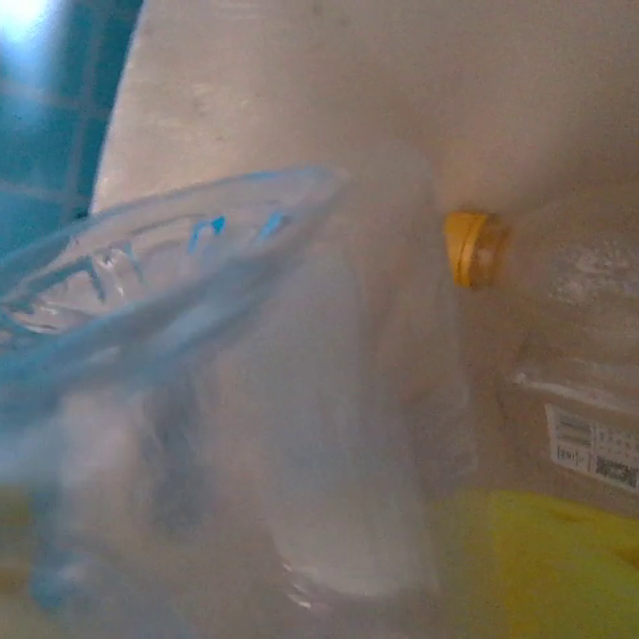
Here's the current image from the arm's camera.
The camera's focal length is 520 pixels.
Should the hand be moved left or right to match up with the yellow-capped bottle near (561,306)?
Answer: Right.
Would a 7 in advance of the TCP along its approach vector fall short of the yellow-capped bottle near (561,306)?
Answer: No.
